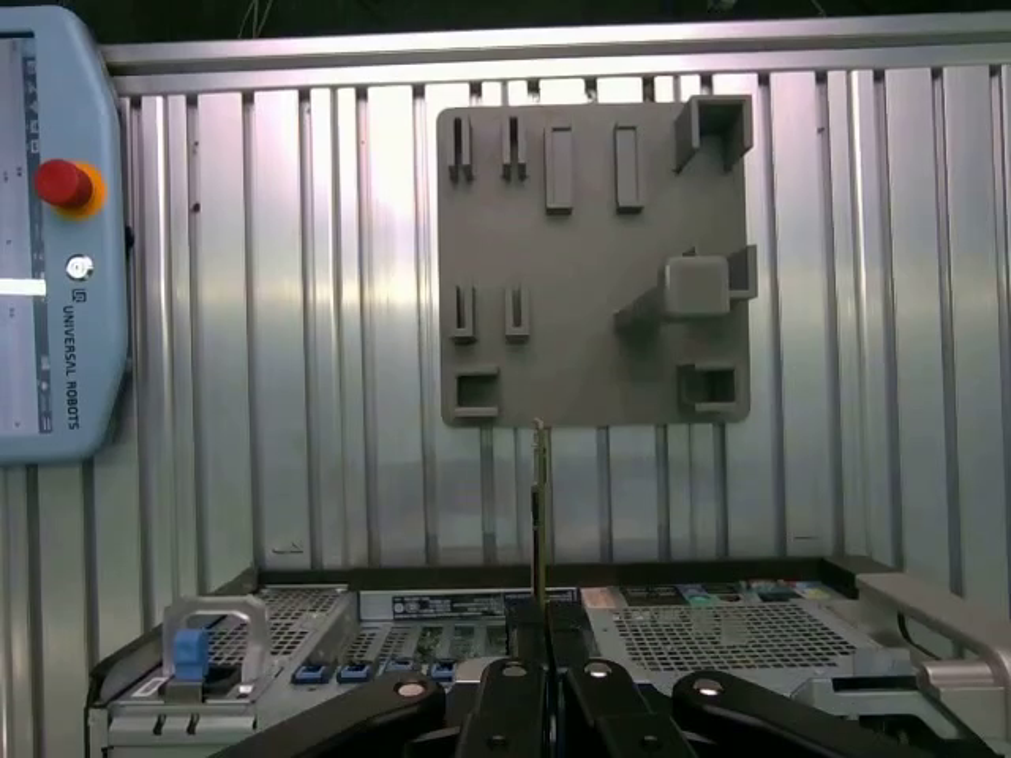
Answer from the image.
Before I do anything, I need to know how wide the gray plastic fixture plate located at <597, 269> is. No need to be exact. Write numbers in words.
twenty centimetres

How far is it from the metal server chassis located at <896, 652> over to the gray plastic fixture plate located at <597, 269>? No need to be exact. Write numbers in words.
twenty-seven centimetres

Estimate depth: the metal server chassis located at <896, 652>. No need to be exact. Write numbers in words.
twenty-seven centimetres

